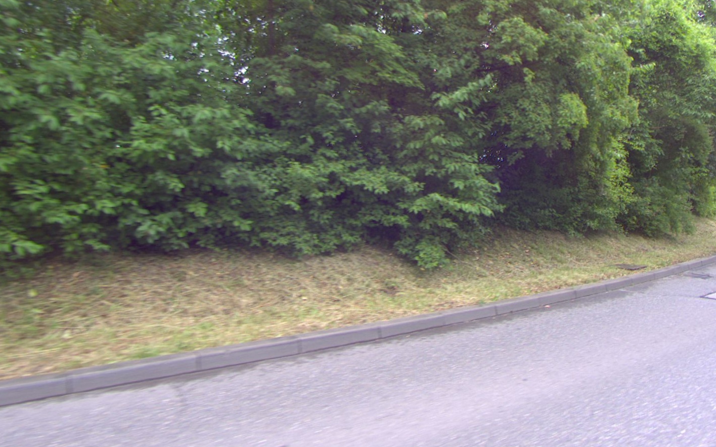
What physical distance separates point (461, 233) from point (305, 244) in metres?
3.16

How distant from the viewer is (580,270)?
8979 millimetres

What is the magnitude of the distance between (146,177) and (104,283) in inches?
52.6

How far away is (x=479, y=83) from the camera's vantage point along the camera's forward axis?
8024 millimetres

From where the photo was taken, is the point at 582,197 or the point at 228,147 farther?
the point at 582,197

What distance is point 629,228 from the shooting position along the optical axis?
49.7 ft

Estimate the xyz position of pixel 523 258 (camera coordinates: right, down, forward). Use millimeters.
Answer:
(3291, 666, 10130)

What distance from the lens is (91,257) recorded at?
6062mm

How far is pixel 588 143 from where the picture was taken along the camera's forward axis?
1062 centimetres

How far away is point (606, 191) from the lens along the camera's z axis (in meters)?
12.8

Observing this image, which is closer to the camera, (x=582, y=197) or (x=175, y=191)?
(x=175, y=191)

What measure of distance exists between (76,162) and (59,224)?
929mm

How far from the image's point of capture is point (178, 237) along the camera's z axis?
6625mm

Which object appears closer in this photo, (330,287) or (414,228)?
(330,287)

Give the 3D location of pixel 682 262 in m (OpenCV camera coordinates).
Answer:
(7.13, 0.81, 11.36)

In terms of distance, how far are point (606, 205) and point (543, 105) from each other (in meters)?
5.44

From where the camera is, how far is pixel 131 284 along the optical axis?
5959 mm

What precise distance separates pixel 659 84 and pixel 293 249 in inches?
522

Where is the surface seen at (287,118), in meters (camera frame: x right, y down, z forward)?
(-1.09, -1.55, 7.54)

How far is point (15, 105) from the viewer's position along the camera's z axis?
5523 millimetres

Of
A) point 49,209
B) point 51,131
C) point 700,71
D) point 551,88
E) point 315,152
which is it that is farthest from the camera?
point 700,71

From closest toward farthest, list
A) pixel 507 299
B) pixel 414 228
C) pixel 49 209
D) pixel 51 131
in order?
1. pixel 49 209
2. pixel 51 131
3. pixel 507 299
4. pixel 414 228

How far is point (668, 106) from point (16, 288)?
586 inches
